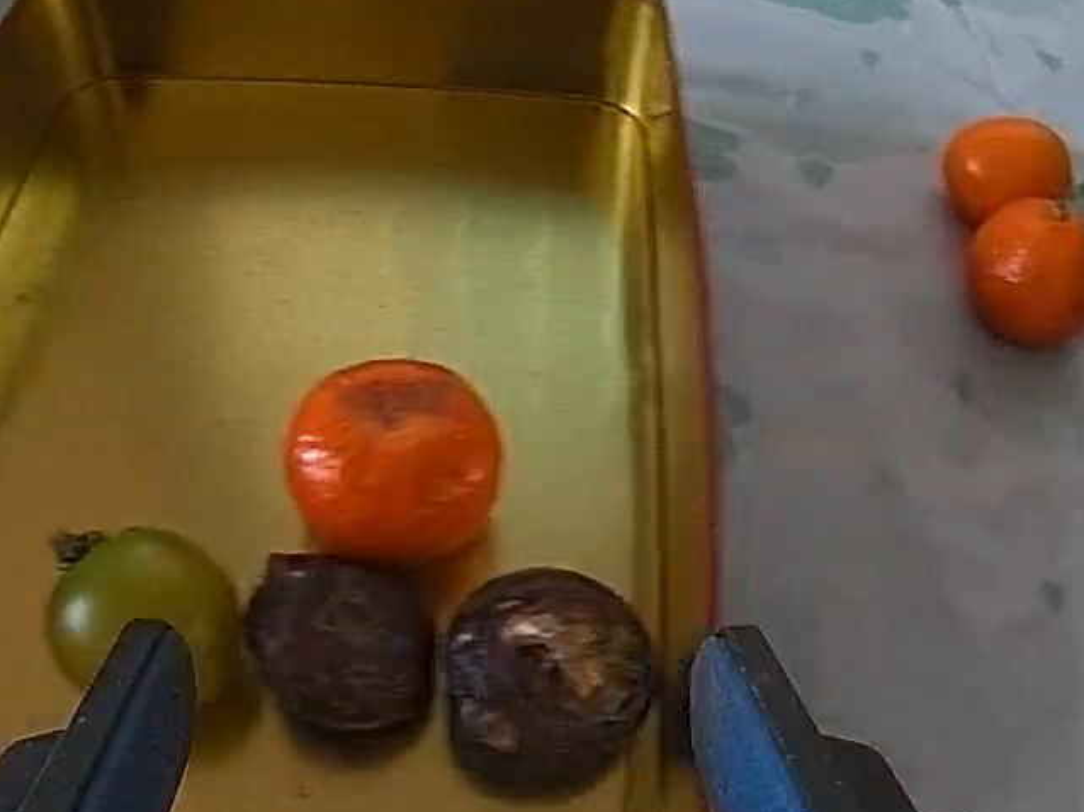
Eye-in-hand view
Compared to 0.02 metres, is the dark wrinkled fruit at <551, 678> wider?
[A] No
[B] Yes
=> [B]
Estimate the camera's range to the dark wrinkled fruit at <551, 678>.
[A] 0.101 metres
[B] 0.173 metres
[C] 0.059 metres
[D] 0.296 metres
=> [B]
